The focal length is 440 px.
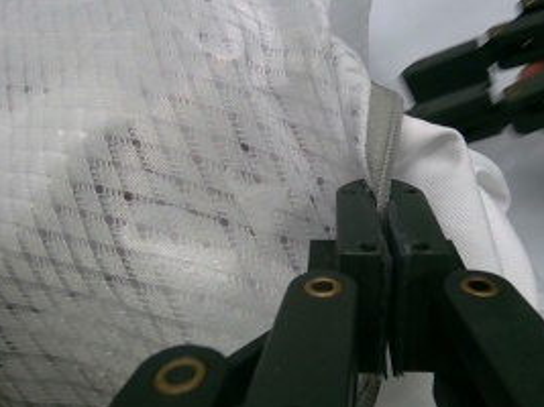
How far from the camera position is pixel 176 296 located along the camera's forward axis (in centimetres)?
13.5

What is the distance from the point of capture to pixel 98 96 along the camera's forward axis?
0.155 metres

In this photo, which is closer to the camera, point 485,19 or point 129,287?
point 129,287

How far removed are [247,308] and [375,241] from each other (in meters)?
0.069

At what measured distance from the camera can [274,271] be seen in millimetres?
142

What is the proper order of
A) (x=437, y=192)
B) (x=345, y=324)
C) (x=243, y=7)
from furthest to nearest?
1. (x=243, y=7)
2. (x=437, y=192)
3. (x=345, y=324)

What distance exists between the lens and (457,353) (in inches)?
2.49

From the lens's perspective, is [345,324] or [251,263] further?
[251,263]

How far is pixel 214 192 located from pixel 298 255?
0.033 meters

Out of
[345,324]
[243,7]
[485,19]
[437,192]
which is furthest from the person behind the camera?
[485,19]

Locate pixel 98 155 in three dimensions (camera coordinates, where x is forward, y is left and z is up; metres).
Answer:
(0.142, 0.052, 0.015)

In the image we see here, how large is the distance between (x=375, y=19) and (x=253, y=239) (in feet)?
0.745

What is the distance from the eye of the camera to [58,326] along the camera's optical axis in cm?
13.7

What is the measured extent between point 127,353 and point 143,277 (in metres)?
0.022

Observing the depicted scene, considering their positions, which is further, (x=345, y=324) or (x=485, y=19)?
(x=485, y=19)

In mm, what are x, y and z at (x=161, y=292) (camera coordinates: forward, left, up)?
(135, 31, -26)

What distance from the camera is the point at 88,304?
0.136 meters

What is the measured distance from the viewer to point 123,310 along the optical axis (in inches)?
5.30

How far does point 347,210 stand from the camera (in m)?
0.091

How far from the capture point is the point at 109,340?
5.30 inches

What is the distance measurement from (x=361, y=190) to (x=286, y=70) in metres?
0.061

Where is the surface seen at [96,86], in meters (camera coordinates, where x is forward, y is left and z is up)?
(0.159, 0.059, 0.040)
